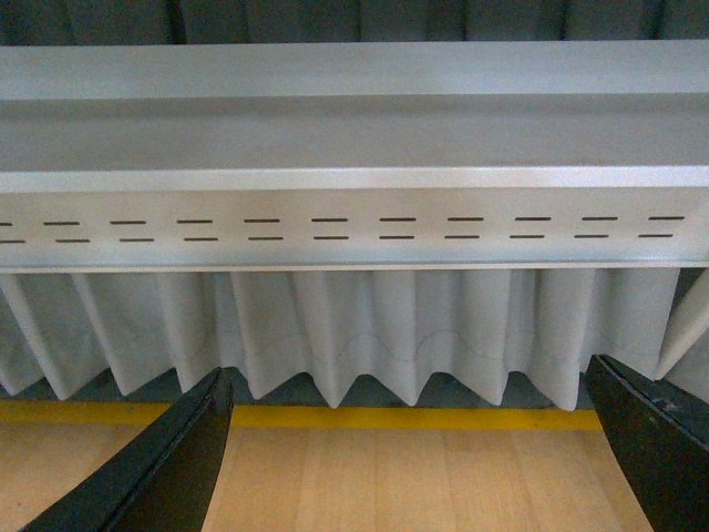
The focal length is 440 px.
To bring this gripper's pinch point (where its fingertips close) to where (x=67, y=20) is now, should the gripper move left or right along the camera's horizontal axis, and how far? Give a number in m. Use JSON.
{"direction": "left", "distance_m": 0.367}

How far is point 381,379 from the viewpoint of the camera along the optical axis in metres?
0.784

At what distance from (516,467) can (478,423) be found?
8.7 centimetres

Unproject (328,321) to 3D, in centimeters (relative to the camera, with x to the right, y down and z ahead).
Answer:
(-4.4, 8.4, 73.1)

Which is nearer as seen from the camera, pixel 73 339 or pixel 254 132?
pixel 254 132

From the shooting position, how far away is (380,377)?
0.771 m

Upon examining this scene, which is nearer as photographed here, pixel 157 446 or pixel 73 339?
pixel 157 446

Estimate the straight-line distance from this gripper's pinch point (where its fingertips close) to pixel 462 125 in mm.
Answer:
426

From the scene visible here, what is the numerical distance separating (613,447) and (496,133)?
16.72 inches

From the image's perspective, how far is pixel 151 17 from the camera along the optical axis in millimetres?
530

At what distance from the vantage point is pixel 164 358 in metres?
0.791

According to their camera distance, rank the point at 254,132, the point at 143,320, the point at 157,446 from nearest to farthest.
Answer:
the point at 157,446 → the point at 254,132 → the point at 143,320

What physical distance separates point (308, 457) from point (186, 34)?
0.637m

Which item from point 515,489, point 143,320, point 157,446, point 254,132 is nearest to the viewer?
point 157,446

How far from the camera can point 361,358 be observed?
0.797m

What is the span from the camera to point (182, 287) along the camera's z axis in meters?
0.707

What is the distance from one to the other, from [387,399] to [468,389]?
14.7 cm

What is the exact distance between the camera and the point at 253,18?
1.676 ft

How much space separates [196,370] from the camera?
78.8cm

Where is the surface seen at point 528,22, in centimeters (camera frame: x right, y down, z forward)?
(21.3, -30.4, 53.4)

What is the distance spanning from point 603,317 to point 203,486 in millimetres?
782

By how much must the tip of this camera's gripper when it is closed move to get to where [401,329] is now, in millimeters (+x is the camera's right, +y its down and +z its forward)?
(72, 78, 659)

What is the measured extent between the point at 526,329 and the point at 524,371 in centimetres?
7.4

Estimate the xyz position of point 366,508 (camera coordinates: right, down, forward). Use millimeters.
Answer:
(17, 358, 662)

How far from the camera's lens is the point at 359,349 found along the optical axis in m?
0.805

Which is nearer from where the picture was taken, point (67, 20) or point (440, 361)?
point (67, 20)

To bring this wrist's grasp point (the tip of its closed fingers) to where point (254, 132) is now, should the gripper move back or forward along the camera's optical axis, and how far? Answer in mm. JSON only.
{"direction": "forward", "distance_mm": 364}
